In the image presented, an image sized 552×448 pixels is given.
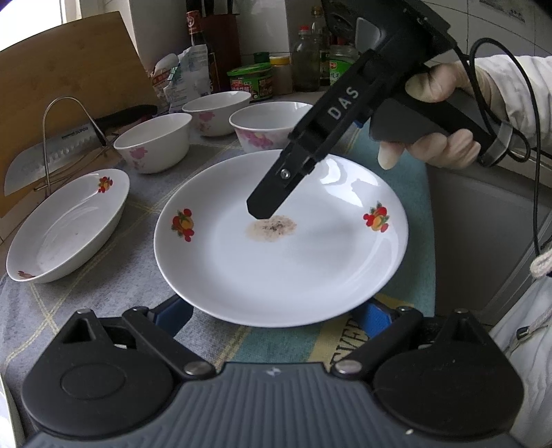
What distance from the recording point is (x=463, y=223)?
54.0 cm

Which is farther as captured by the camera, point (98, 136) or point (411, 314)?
point (98, 136)

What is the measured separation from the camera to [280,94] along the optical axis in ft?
1.810

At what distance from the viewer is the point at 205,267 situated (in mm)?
167

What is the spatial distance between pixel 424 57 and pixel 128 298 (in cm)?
27.0

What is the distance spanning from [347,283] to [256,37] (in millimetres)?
658

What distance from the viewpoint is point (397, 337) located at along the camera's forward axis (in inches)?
2.82

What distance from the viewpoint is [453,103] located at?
5.30 inches

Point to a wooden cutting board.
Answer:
(69,65)

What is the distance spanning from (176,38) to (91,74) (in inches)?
11.47

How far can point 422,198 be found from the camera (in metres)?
0.228

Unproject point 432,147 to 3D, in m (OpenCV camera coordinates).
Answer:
(0.114, -0.060, 0.153)

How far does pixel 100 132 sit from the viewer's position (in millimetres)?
307

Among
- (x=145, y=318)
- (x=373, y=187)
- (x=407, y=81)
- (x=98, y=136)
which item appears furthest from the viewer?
(x=98, y=136)

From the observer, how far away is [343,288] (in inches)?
5.51

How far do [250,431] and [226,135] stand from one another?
38.8cm

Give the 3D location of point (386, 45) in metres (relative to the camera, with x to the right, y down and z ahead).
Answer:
(0.066, -0.109, 0.111)

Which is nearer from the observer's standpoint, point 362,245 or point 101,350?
point 101,350
